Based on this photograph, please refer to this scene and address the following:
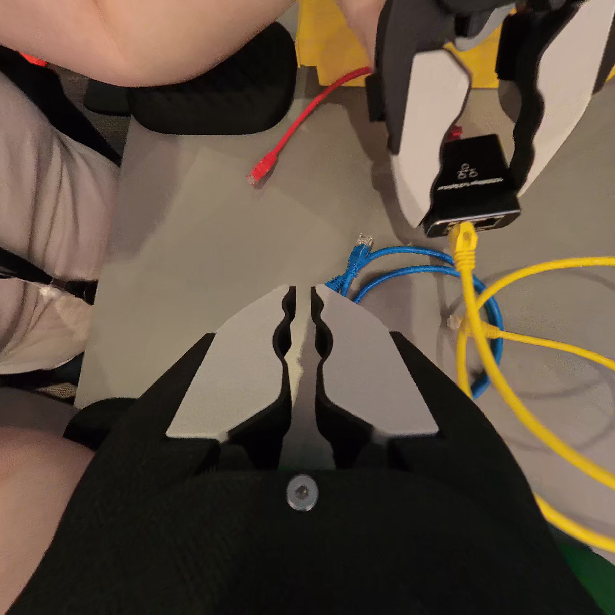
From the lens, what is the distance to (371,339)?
9.2 centimetres

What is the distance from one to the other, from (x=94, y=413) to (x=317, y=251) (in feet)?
0.86

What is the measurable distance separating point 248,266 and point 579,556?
352 millimetres

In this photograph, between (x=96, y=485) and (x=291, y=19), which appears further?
(x=291, y=19)

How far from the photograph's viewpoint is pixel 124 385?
0.27 meters

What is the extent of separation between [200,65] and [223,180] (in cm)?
10.0

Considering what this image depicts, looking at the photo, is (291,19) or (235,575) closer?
(235,575)

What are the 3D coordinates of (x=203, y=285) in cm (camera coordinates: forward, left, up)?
(27.6, 10.6, 2.3)

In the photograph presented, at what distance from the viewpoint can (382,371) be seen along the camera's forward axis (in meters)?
0.08

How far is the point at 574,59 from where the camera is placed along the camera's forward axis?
0.12 m

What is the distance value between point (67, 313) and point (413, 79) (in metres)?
0.42

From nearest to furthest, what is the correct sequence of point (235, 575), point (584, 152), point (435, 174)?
1. point (235, 575)
2. point (435, 174)
3. point (584, 152)

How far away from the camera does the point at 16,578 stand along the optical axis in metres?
0.17

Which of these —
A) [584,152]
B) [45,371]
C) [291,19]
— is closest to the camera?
[584,152]

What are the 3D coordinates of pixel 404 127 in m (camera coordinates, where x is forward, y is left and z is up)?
(0.132, -0.048, 0.089)

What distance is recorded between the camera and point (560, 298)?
0.24 meters

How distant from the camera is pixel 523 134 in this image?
0.15m

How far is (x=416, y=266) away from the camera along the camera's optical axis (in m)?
0.25

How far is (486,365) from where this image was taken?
154 mm

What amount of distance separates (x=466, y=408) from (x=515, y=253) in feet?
0.80

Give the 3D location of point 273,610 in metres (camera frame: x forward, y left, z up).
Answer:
(0.039, 0.005, -0.042)

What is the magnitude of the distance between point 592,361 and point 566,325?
1.36 inches

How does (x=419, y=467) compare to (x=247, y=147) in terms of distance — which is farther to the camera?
(x=247, y=147)
